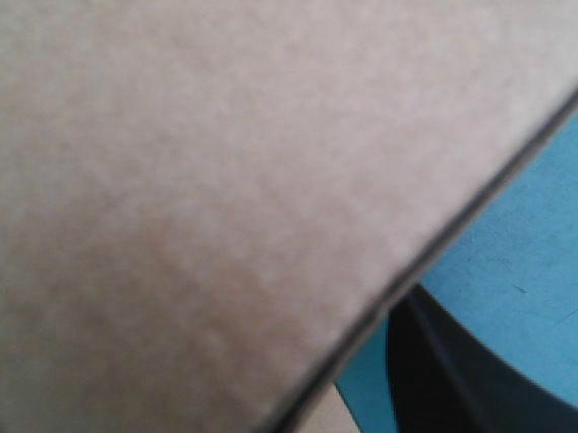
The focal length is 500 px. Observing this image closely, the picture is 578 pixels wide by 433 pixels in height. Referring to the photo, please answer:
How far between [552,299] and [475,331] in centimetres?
3.6

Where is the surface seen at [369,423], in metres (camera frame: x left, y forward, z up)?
(-0.036, 0.234, -0.093)

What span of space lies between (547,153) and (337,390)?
0.148m

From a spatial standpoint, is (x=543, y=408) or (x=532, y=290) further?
(x=532, y=290)

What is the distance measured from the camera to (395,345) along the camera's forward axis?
0.370 feet

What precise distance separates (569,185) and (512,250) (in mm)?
40

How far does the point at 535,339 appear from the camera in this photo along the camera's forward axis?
0.226m

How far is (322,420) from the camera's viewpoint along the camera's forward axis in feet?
0.779

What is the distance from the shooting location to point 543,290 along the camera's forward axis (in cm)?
22.8

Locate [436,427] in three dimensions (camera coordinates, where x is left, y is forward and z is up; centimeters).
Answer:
(-2.5, 8.8, -3.5)

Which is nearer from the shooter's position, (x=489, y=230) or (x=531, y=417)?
(x=531, y=417)

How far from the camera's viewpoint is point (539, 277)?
9.02 inches

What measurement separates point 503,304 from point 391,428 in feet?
0.246

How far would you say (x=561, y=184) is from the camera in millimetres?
232

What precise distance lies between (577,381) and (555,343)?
18 millimetres

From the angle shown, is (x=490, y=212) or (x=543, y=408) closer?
(x=543, y=408)

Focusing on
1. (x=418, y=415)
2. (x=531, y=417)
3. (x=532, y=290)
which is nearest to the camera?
(x=531, y=417)

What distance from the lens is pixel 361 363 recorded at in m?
0.237

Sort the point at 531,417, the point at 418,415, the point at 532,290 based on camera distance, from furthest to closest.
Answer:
the point at 532,290 → the point at 418,415 → the point at 531,417

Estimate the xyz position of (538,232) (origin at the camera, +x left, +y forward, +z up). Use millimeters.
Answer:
(-115, 231, -7)

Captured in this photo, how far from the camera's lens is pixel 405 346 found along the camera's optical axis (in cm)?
10.6

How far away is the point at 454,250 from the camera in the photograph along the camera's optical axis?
23.7 centimetres
